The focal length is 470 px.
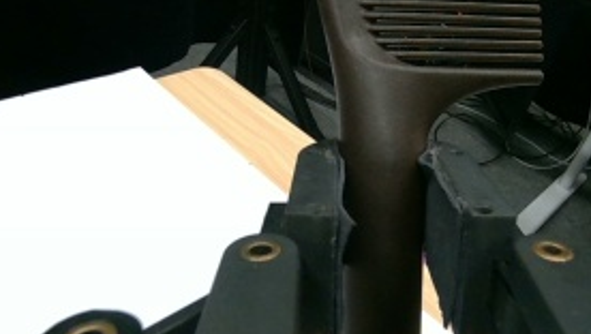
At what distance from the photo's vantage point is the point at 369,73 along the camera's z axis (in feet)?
0.26

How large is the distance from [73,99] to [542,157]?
1.59 m

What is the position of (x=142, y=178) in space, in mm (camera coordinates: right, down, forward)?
(-127, 10, 407)

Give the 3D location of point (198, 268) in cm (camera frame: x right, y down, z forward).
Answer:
(-6.8, 7.3, 34.4)

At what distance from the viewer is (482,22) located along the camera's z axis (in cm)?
8.0

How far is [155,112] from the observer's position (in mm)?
478

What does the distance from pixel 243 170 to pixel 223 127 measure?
0.09 metres

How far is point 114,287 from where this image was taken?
1.069 feet

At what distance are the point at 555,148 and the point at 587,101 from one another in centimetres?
24.8

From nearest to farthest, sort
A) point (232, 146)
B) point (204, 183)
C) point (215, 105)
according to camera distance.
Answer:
point (204, 183)
point (232, 146)
point (215, 105)

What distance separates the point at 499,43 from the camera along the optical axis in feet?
0.26

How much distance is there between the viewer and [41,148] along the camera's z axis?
0.42 metres

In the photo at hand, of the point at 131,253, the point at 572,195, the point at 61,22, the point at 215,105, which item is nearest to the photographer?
the point at 131,253

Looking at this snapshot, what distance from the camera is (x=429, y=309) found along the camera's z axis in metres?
0.34

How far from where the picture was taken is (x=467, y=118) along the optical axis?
5.753 feet

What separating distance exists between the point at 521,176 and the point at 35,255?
1.51 metres

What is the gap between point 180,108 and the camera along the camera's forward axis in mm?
491

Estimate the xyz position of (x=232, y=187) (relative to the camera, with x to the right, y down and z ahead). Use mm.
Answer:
(-53, 17, 411)

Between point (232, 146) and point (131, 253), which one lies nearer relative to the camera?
point (131, 253)

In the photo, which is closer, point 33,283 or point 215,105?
point 33,283

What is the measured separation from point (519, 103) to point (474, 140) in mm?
220

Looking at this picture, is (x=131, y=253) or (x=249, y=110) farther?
(x=249, y=110)

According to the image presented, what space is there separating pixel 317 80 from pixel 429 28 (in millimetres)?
1854
